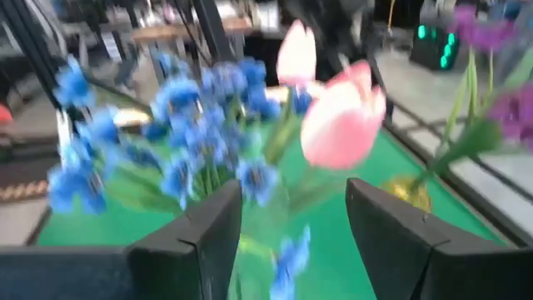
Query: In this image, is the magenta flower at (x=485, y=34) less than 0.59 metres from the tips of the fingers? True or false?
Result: True.
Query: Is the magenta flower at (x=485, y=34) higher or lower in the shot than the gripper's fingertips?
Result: Higher.
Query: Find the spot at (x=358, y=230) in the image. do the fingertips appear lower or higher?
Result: Higher.
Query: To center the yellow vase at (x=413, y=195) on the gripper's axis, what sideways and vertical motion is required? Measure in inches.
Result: right: 7.5 and down: 5.2
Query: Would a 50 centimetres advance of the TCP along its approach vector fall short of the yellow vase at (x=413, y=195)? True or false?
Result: False.
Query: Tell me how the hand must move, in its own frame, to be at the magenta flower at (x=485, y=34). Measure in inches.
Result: right: 7.9, up: 2.7 and forward: 7.2
